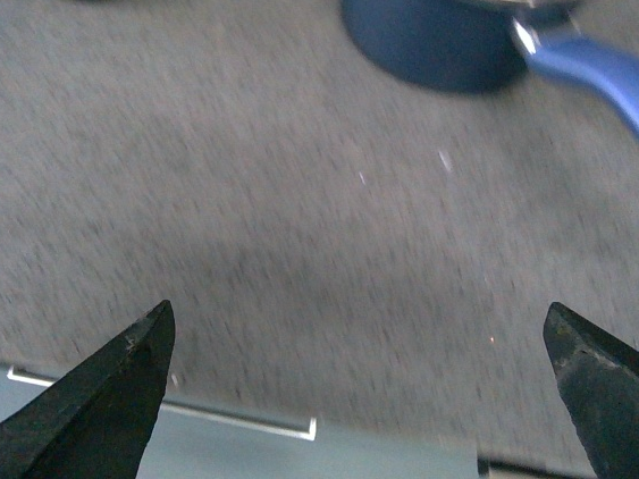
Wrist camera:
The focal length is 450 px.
Query: In the wrist-mounted camera's frame, is an up or a down shift needed to point at the long handle @ (565, 56)? Reply in plain English.
Result: Should be up.
Query: how far to strafe and how far to raise or lower to aim at the pot @ (456, 13)
Use cm. Reply in plain English.
Result: Roughly 7.3 cm to the right and 4.0 cm up.
Query: Please estimate how far the long handle @ (565, 56) lies ahead of the gripper tips along its pointing axis. Use cm. Reply in plain English.
Result: I'd say 15.3 cm.
Query: Approach-axis distance from fingertips to the pot @ (456, 13), please. Use cm. Reply in plain English.
Result: Around 20.0 cm forward.
Query: Relative to the TCP, is the long handle @ (565, 56) off to the right?
Result: Yep.
